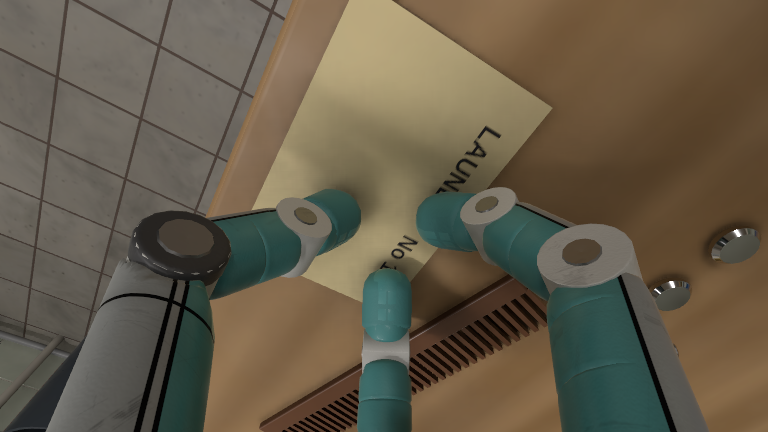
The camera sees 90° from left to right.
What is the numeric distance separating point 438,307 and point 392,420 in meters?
0.054

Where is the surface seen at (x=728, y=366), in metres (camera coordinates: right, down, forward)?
(0.158, 0.069, 0.177)

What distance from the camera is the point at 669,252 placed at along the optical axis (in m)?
0.145

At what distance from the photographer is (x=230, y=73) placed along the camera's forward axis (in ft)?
3.037

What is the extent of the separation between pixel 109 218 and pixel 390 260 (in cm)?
129.8

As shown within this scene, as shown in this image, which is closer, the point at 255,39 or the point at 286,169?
the point at 286,169

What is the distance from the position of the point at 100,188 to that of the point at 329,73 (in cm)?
126.6

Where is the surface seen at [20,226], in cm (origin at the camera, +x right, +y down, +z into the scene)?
(-110.6, 3.2, 117.7)

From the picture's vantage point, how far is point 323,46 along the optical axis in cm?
11.0

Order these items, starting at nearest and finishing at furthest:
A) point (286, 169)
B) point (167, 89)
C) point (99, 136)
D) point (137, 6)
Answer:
1. point (286, 169)
2. point (137, 6)
3. point (167, 89)
4. point (99, 136)

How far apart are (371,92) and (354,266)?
67 mm

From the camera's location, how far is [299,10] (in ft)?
0.347

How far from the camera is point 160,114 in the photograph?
0.983 metres

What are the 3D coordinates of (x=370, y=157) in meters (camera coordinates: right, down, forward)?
(-0.004, -0.019, 0.126)

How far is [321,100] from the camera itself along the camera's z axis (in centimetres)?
11.7

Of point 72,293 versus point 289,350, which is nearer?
point 289,350

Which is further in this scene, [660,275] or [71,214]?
[71,214]

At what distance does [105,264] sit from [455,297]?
1.435 m

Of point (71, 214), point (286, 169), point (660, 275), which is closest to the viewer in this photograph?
point (286, 169)

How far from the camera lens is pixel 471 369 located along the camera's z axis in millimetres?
183

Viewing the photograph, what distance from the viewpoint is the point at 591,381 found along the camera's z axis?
5.7 centimetres

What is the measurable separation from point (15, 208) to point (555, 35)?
1.538 metres

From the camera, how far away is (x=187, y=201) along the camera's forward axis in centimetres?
111.6
